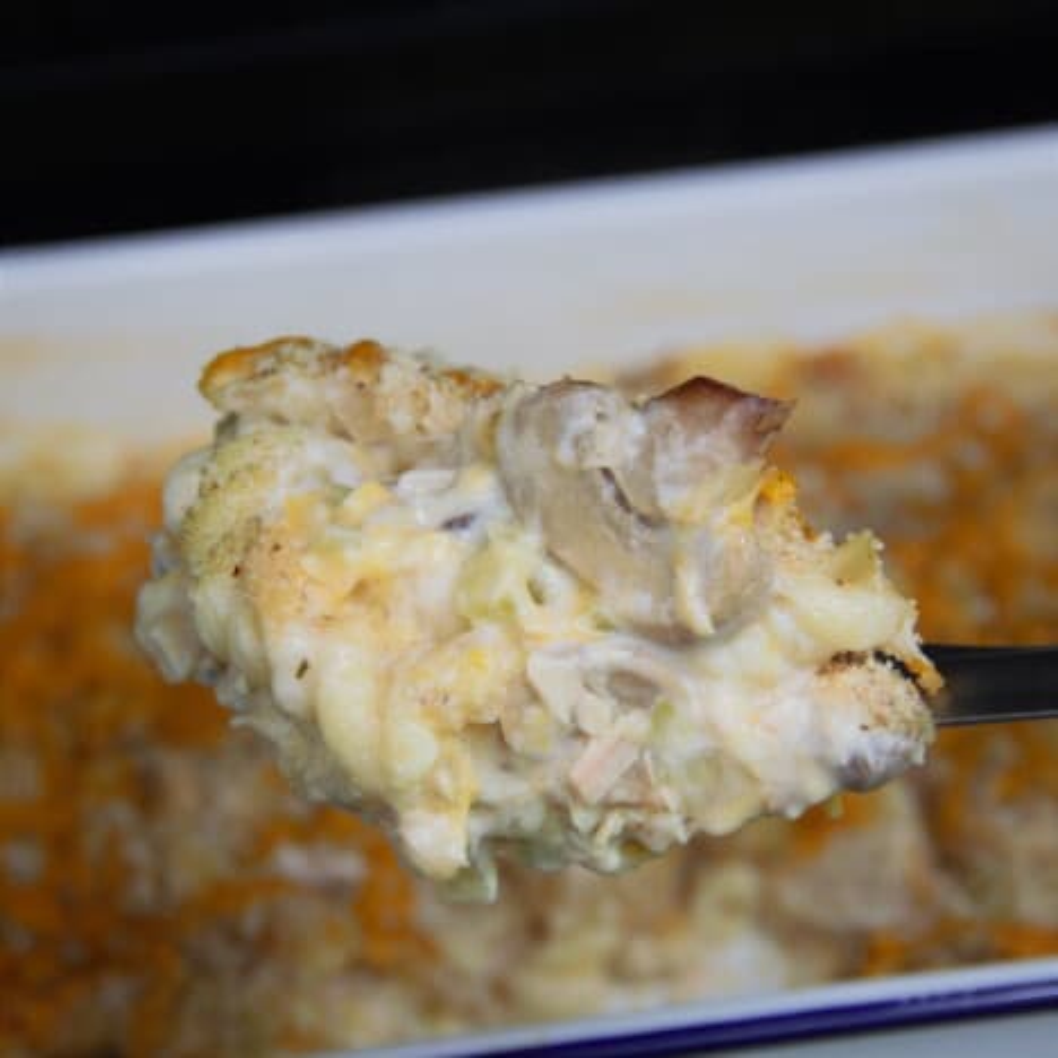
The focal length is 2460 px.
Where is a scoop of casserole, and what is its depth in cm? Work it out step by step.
Position in the image: (525, 611)
Endpoints: (166, 516), (925, 706)
Apparent span = √((925 - 166)² + (706 - 516)²) = 782 px
Physical span ≈ 10.0 cm
Distance = focal length · physical span / apparent span = 2460 · 10.0 / 782 = 31.5 cm
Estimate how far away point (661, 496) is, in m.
0.31
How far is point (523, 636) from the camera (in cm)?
31.1
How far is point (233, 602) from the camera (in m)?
0.32
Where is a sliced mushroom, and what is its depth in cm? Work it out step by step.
Position in the image: (643, 493)
Endpoints: (514, 396), (760, 584)
Apparent span = √((760 - 514)² + (584 - 396)²) = 310 px
Physical span ≈ 3.9 cm
Distance = focal length · physical span / apparent span = 2460 · 3.9 / 310 = 30.9 cm
